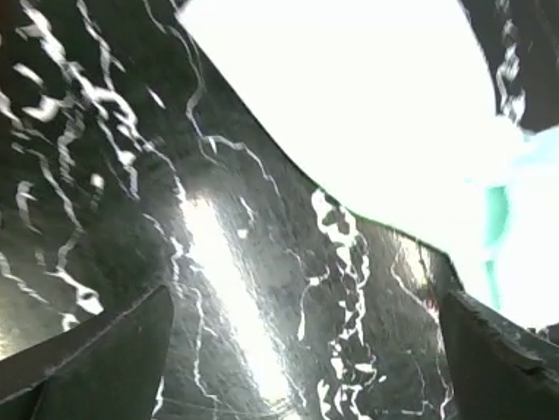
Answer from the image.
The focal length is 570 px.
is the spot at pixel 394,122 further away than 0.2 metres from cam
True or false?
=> True
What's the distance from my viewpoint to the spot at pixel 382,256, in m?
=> Approx. 0.388 metres
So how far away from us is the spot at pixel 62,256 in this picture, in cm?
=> Approx. 32.6 centimetres
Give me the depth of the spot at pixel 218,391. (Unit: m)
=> Approx. 0.353 metres
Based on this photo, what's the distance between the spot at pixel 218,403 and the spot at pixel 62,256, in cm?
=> Approx. 12.9 centimetres
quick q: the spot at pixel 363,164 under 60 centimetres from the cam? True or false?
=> True
